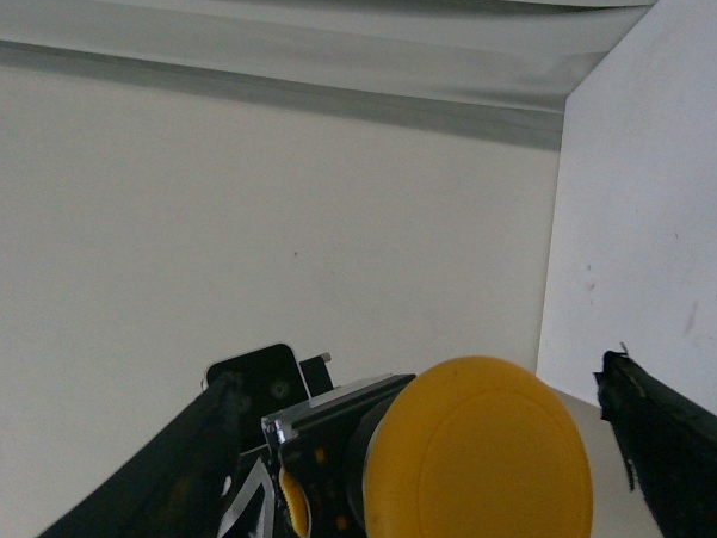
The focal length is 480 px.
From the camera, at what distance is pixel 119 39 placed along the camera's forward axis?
29.69 inches

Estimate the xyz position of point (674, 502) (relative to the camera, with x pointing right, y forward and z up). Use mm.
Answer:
(53, 79, -39)

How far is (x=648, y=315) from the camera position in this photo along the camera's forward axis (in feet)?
1.60

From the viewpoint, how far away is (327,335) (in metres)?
0.82

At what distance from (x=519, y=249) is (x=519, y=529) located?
0.77 metres

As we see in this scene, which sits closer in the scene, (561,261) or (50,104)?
(561,261)

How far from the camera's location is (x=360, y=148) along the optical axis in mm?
822

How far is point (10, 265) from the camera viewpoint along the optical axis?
2.792 ft

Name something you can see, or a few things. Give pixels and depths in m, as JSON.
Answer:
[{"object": "cap", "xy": [477, 461], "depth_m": 0.071}]

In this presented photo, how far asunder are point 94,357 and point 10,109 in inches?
18.70

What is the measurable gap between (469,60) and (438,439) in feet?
2.38

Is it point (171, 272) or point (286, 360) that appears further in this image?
point (171, 272)

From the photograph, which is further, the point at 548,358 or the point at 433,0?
the point at 548,358

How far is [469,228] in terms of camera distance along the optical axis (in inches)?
31.73

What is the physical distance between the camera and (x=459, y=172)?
0.81 meters

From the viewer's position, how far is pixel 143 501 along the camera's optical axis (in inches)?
2.57

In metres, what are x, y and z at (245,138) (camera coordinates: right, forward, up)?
(-0.199, 0.834, 0.229)
